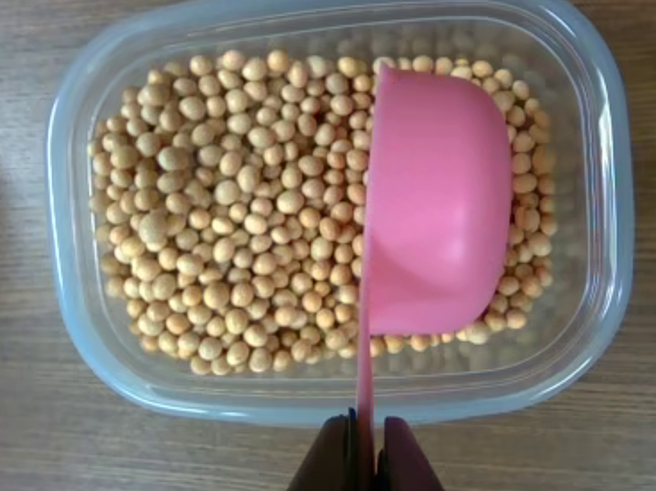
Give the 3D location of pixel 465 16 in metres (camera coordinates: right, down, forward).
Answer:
(0.037, -0.061, 0.150)

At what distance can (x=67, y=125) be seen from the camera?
16.9cm

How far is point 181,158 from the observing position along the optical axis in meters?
0.17

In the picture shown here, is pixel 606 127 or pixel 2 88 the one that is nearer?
pixel 606 127

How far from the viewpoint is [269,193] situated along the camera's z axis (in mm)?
177

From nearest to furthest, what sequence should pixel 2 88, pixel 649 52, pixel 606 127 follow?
pixel 606 127
pixel 649 52
pixel 2 88

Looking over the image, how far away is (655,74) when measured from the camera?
20.0 centimetres

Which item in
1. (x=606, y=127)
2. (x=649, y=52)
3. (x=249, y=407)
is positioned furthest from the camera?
(x=649, y=52)

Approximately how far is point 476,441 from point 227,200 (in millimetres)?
135

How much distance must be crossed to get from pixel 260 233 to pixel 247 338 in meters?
0.03

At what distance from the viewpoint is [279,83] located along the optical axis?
178mm

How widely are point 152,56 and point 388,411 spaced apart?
120 mm

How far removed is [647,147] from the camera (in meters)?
0.20

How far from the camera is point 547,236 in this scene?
0.18 metres

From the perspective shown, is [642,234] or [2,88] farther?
[2,88]

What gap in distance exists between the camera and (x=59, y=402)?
261 millimetres

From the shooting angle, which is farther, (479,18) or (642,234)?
(642,234)

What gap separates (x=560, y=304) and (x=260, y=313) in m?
0.09

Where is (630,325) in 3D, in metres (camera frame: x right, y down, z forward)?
(0.113, 0.030, 0.208)

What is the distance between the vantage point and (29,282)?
10.21 inches

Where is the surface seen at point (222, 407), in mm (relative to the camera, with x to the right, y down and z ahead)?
(-29, 46, 166)

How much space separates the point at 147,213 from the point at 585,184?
0.12m

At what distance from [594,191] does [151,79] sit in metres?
0.13
